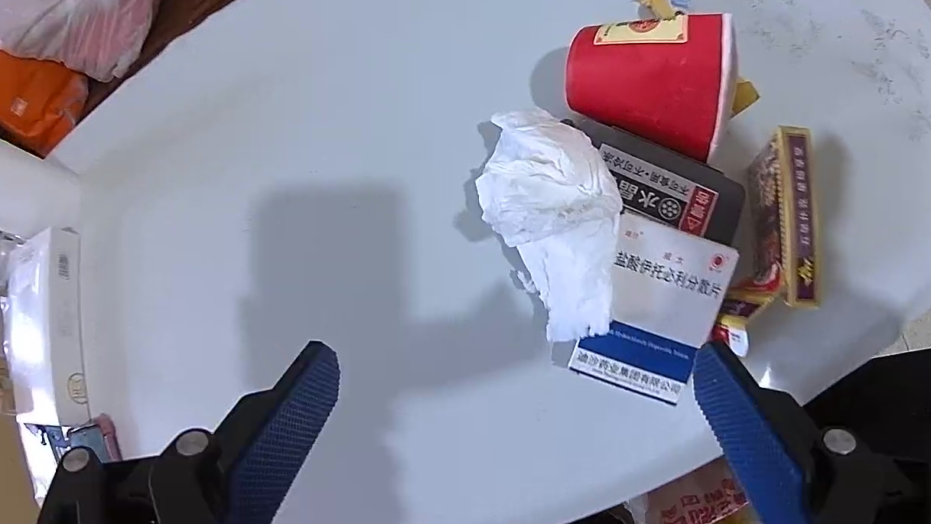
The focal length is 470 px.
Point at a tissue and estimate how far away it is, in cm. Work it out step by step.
Location: (548, 191)
Edges: (508, 246), (617, 187)
Size in pixels = √((617 − 508)² + (246 − 187)²) = 124 px
True size ≈ 6.1 cm
Depth = focal length × true size ÷ size in pixels = 470 × 6.1 ÷ 124 = 23.1 cm
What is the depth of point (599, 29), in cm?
23.1
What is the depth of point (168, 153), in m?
0.32
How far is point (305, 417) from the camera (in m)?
0.09
